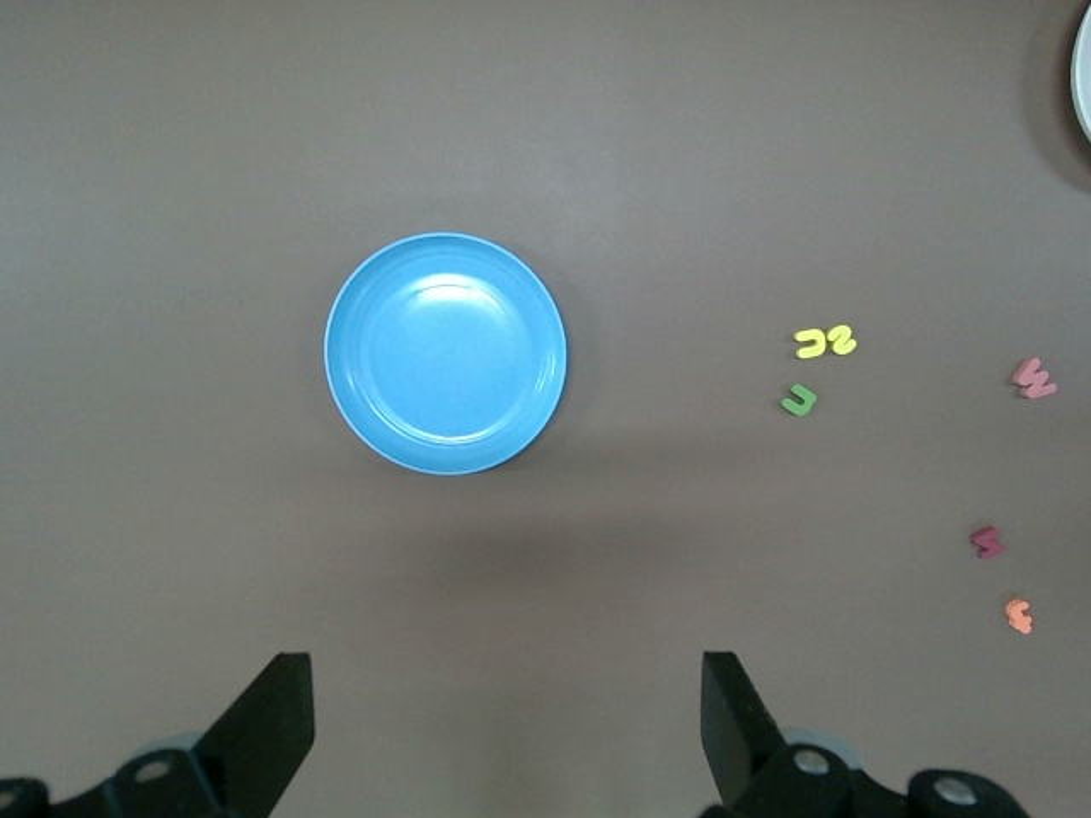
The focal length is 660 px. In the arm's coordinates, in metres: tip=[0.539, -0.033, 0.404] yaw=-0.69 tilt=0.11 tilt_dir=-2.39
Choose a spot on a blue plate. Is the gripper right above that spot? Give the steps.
Blue plate: at (445, 331)
Going straight down, the gripper lands at: (544, 400)
Error right in the picture ≈ -0.083 m
Error up in the picture ≈ 0.058 m
Picture right, in the arm's axes = (cos(yaw), sin(yaw)) = (cos(-0.69), sin(-0.69)) = (0.771, -0.637)
Picture up, in the arm's axes = (-sin(yaw), cos(yaw)) = (0.637, 0.771)
Move = error right · picture right + error up · picture up = -0.083 · (0.771, -0.637) + 0.058 · (0.637, 0.771) = (-0.027, 0.098) m
Goal = tip + move = (0.539, -0.033) + (-0.027, 0.098) = (0.512, 0.065) m
Distance to move = √((-0.027)² + 0.098²) = 0.102 m
Lined up (within 0.02 m)? 0.102 ≥ 0.02, so no
